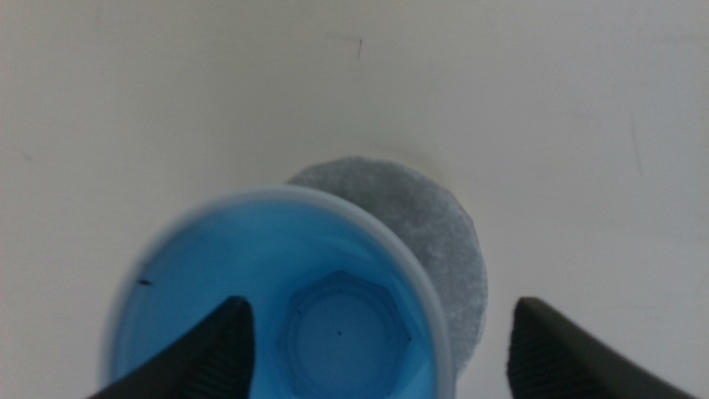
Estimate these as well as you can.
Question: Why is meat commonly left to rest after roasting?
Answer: Resting allows the juices to redistribute so that less is lost when the meat is carved.

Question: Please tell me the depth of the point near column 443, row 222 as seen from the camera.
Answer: 182 mm or so.

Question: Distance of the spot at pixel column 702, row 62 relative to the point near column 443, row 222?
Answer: They're about 105 mm apart.

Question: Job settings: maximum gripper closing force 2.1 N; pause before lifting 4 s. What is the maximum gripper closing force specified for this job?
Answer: 2.1 N

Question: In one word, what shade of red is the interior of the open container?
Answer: Blue

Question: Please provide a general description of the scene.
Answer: A blue, cup-like container is seen from above, with its open rim facing the camera. A grey round piece lies partly hidden behind it on a pale surface bearing a few faint marks. Two blurred dark gripper fingers appear at the lower edge of the image.

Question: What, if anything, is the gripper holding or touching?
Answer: Possibly the blue container; contact is unclear

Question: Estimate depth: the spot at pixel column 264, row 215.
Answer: I'd estimate 176 mm.

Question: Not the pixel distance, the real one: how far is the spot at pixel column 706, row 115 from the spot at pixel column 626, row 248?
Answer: The distance is about 53 mm.

